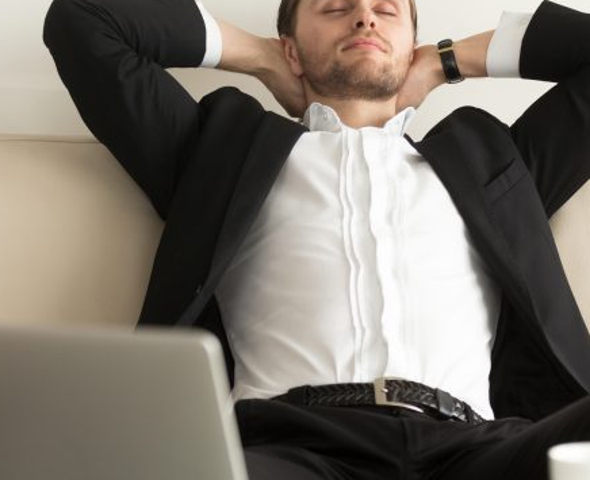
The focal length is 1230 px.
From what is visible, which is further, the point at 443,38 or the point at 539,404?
the point at 443,38

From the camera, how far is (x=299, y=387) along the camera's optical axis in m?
1.83

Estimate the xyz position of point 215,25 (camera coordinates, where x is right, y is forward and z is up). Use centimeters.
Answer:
(-15, 232, 40)

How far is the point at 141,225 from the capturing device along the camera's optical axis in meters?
2.14

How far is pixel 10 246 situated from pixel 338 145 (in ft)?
1.91

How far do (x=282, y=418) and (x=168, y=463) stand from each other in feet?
2.54

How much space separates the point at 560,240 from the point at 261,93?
2.42 ft

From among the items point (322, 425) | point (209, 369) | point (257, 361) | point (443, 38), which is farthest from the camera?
point (443, 38)

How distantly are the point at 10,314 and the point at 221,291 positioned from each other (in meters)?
0.35

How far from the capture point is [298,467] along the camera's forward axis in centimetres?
158

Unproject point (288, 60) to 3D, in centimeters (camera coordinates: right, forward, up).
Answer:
(-1, 237, 35)

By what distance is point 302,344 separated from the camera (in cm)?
191

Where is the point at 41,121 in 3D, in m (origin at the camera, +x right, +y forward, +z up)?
(-0.52, 2.54, 0.24)

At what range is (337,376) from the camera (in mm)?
1860

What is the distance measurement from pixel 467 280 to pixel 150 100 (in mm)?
621

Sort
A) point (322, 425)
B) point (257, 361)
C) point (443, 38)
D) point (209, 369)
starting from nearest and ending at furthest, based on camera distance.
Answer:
point (209, 369)
point (322, 425)
point (257, 361)
point (443, 38)

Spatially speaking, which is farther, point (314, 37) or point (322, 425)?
point (314, 37)

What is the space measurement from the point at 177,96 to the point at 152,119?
78 mm

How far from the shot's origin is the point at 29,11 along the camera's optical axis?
101 inches

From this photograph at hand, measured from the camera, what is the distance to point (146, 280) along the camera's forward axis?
6.88 feet

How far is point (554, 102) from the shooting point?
2187 mm

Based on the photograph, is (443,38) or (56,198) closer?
(56,198)

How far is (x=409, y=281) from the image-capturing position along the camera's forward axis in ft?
6.40
